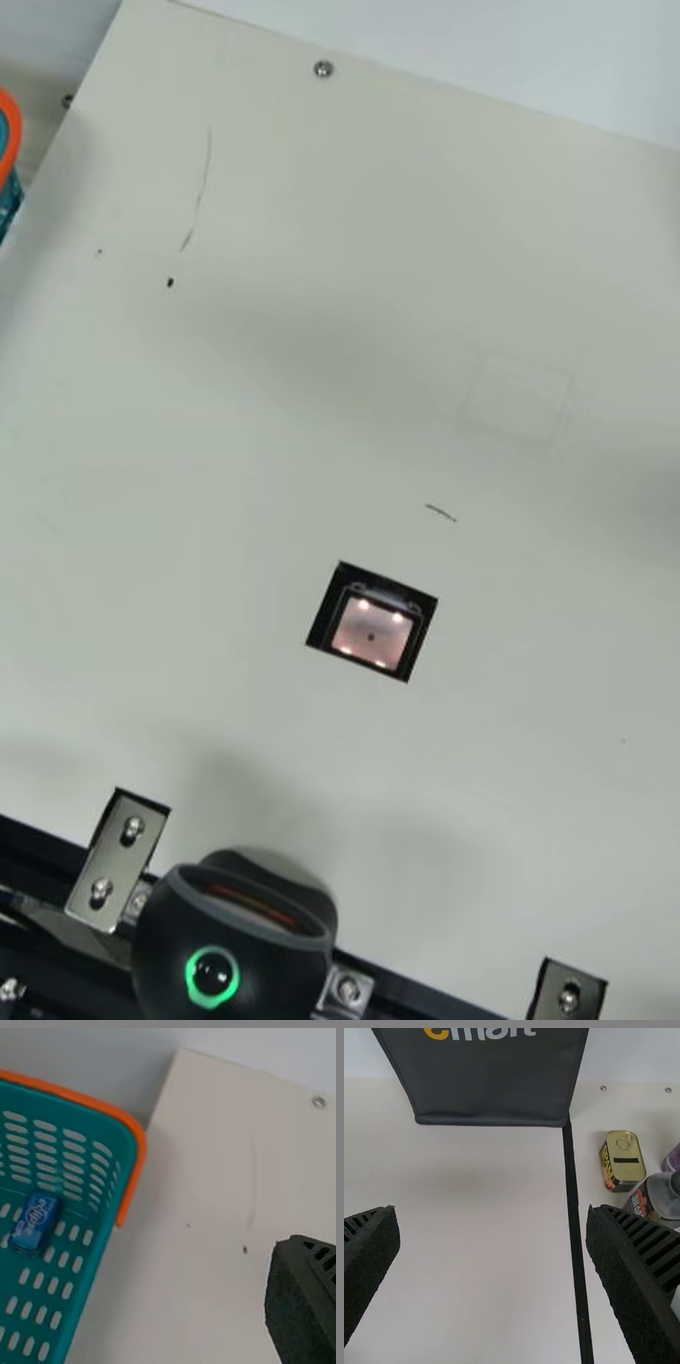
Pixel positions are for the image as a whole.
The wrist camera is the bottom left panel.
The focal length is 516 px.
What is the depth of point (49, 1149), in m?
0.573
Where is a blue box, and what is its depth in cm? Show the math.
Position in the image: (37, 1222)
Endpoints: (22, 1250), (49, 1193)
Apparent size = sqrt((49 - 22)^2 + (1250 - 1193)^2) = 63 px
Real size: about 8.0 cm
Depth = focal length * real size / apparent size = 516 * 8.0 / 63 = 65.5 cm
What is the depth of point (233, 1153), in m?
0.536
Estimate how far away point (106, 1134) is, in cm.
50.7
